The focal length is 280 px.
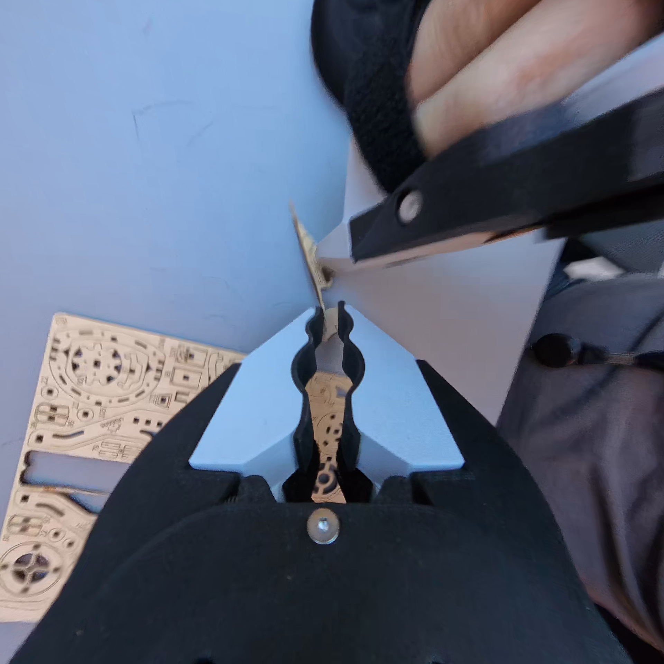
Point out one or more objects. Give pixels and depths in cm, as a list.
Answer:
- pale table (144, 144): 14.5 cm
- laser-cut sheet (90, 388): 15.0 cm

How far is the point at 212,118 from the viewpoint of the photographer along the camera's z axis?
149 mm

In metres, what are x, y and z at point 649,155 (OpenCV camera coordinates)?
(0.039, -0.022, 0.034)

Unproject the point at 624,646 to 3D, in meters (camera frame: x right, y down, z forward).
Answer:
(0.334, 0.360, 0.319)

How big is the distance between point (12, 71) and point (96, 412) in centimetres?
17.0

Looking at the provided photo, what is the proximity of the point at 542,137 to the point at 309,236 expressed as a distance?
0.131m

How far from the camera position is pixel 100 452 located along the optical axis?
0.154 metres

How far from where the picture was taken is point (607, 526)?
214 mm

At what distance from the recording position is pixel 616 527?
21.0cm

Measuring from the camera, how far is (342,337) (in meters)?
0.126

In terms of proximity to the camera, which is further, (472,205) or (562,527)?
(562,527)

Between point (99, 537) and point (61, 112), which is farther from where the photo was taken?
point (61, 112)

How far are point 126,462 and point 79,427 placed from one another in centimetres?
3.1

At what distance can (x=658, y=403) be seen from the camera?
0.207 m

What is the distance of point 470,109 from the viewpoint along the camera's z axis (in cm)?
5.6

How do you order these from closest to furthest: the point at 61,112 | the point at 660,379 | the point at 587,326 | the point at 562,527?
the point at 61,112
the point at 660,379
the point at 562,527
the point at 587,326

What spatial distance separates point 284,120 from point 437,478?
0.184 m

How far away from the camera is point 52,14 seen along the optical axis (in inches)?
5.20
